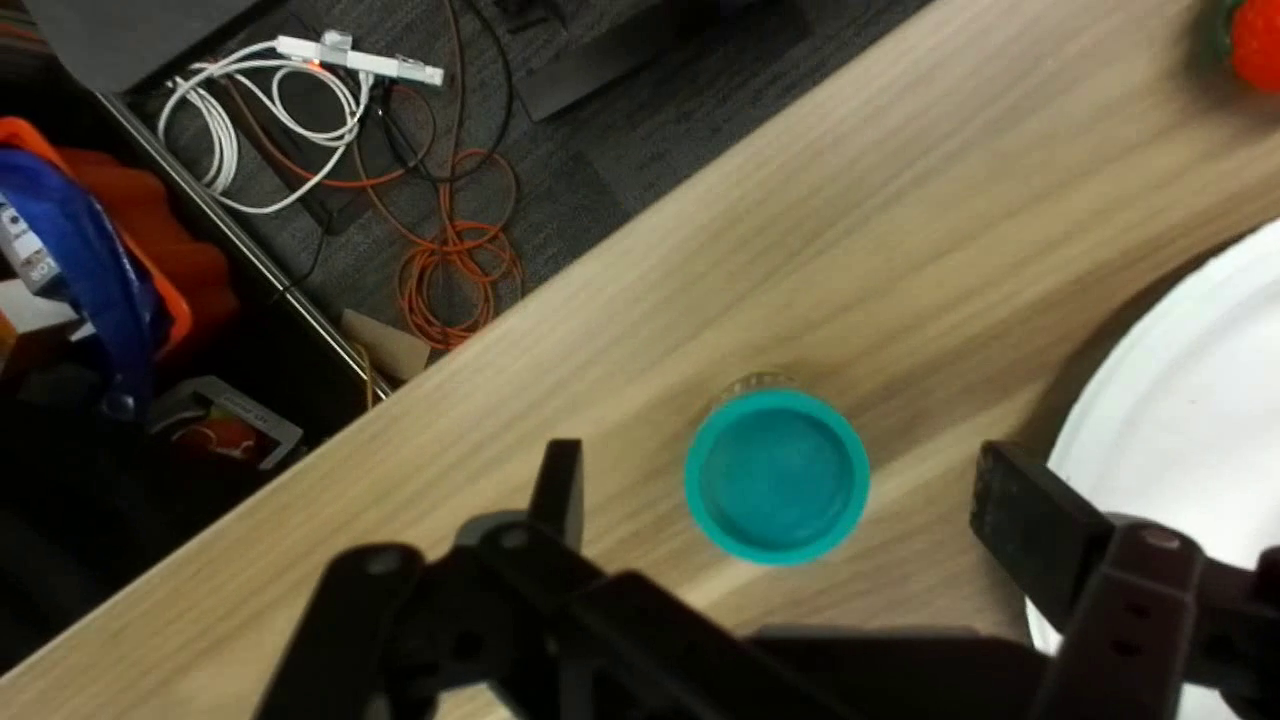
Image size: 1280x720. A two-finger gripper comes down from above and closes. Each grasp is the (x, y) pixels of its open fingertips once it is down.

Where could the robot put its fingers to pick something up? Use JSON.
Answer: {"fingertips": [[655, 463], [887, 423]]}

